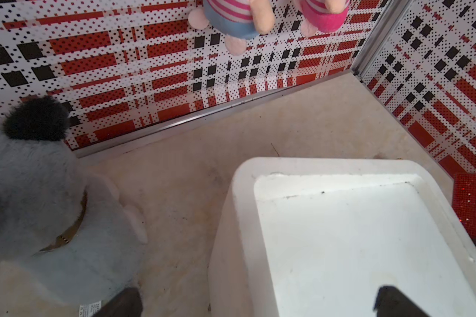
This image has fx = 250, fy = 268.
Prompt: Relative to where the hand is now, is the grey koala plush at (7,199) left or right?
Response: Left

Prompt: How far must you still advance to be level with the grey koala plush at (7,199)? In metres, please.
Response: 0.094 m

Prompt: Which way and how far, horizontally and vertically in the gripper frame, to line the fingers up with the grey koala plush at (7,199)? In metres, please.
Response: Left by 0.191 m / down by 0.023 m

